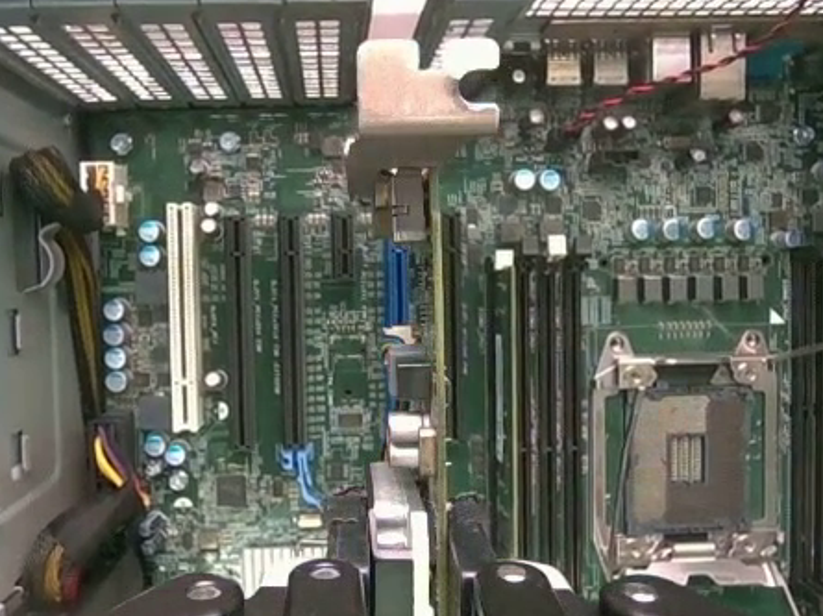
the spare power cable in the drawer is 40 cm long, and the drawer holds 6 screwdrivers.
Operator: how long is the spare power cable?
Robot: the spare power cable is 40 cm long.
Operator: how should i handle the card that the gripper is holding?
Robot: hold it by the edges, gently
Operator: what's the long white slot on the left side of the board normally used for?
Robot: plugging in an expansion card
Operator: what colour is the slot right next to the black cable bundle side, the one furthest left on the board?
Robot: white
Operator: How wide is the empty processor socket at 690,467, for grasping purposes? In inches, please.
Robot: 1.9
